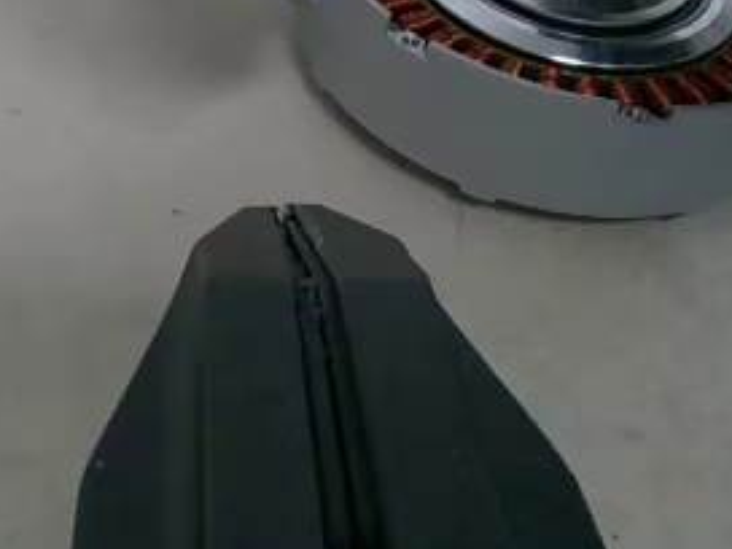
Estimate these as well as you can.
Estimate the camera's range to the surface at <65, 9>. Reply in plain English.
The distance from the camera to the surface at <65, 9> is 18.3 centimetres.
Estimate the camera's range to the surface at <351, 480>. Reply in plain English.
The distance from the camera to the surface at <351, 480> is 6.6 centimetres.
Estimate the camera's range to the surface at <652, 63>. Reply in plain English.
The distance from the camera to the surface at <652, 63> is 16.6 centimetres.
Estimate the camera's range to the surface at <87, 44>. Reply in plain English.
The distance from the camera to the surface at <87, 44> is 17.9 centimetres.
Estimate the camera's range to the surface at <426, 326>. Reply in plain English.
The distance from the camera to the surface at <426, 326> is 7.7 centimetres.
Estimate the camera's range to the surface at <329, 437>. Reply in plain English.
The distance from the camera to the surface at <329, 437> is 6.8 centimetres.
